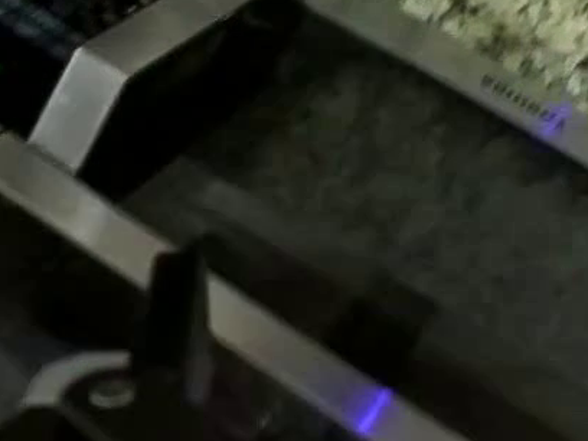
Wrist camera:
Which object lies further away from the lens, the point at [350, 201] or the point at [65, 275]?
the point at [350, 201]
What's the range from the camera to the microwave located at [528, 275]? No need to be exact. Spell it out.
four hundred fifty-eight millimetres
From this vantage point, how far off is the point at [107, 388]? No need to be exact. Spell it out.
one hundred sixteen millimetres
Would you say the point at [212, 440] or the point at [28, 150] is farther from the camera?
the point at [28, 150]
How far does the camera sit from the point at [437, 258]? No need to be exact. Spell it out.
four hundred fifty millimetres
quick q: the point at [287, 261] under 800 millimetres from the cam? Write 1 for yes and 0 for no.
1
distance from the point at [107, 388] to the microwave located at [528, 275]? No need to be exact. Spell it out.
three hundred sixty-three millimetres
